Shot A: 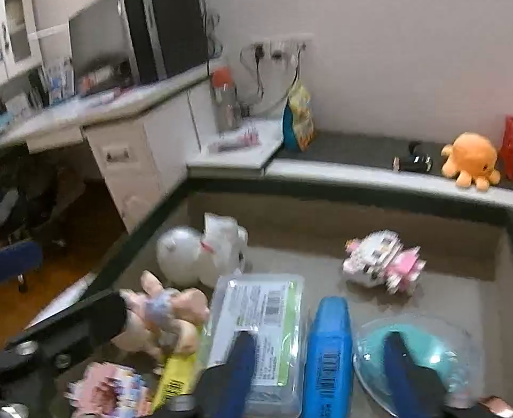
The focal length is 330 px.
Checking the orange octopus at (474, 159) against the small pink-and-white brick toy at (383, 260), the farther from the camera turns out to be the orange octopus.
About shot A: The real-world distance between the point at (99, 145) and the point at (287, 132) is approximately 26.3 in.
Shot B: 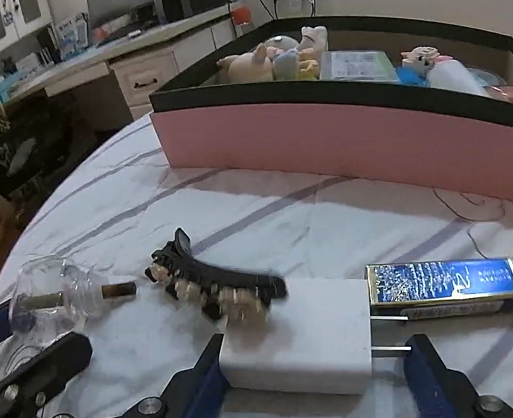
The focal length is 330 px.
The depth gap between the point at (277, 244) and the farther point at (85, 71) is 38.6 in.
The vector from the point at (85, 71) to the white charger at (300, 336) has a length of 55.5 in.
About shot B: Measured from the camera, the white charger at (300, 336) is 3.9 in away.
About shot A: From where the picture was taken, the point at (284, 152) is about 45.4 in away.
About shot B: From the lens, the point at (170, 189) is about 8.4 in away.
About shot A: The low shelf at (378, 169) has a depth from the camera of 37.6 in.
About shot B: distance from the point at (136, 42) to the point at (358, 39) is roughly 36.5 in
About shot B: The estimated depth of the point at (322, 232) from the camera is 6.2 in.
